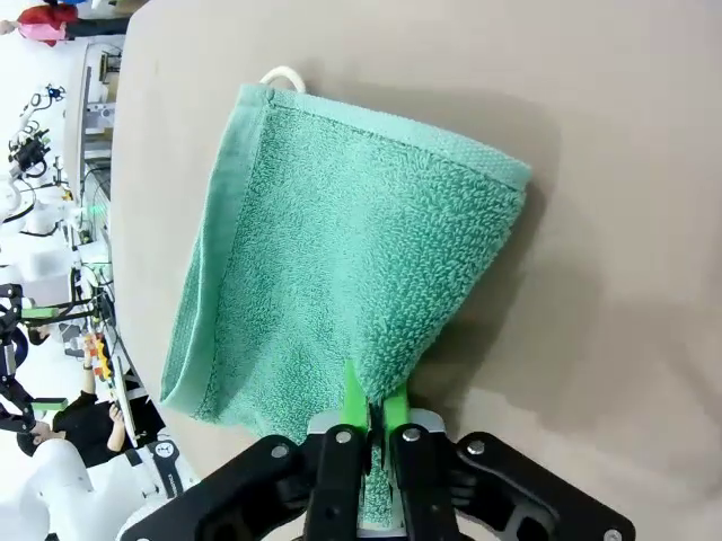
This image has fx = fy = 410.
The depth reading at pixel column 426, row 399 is 172 mm.
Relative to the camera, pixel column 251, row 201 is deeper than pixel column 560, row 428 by 74 mm.
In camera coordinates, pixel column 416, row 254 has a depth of 132 mm.
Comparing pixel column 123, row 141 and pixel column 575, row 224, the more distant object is pixel column 123, row 141.
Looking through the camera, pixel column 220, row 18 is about 260 mm away.
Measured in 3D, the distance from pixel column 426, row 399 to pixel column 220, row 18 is 303 mm.
